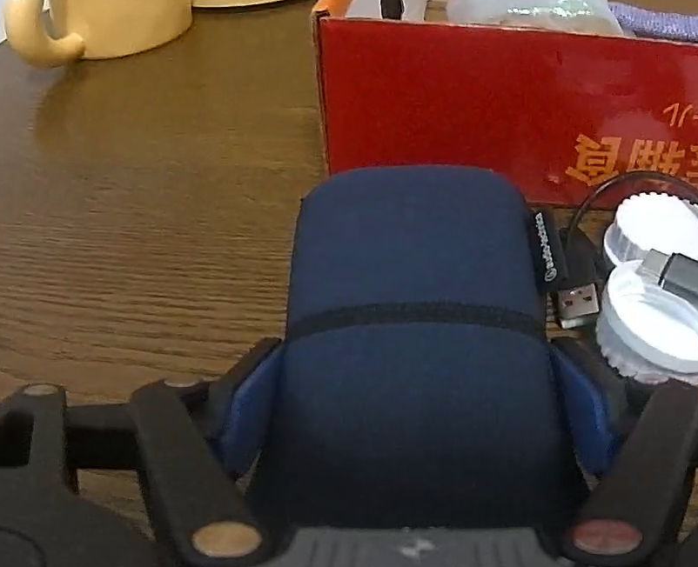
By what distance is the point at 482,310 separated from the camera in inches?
5.62

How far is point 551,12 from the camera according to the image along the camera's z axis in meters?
0.181

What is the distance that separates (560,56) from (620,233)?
60mm

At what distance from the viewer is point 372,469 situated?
12.3cm

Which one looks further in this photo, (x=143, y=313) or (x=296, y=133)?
(x=296, y=133)

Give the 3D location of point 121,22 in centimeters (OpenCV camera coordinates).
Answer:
(-14.1, -15.2, 35.2)

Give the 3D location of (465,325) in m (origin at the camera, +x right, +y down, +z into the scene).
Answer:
(0.025, 0.009, 0.140)

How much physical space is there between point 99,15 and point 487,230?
29.8 cm

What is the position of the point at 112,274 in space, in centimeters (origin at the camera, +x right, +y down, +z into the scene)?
(-8.3, -0.1, 21.8)

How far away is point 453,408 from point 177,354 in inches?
3.77

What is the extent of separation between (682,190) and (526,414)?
13.3 centimetres

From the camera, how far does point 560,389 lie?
130 millimetres

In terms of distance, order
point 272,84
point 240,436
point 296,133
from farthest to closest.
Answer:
point 272,84 → point 296,133 → point 240,436

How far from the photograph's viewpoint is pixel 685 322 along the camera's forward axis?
0.533 feet

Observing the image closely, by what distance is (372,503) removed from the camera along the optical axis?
0.119m

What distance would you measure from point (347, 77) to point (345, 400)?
0.117 metres

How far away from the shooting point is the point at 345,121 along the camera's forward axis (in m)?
0.218

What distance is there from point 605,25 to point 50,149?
0.250 m

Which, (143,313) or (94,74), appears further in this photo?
(94,74)

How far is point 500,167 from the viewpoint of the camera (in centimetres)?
22.0

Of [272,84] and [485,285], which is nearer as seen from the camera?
[485,285]

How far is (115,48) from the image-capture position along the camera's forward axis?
362 millimetres

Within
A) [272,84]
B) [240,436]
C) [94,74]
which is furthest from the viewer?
[94,74]
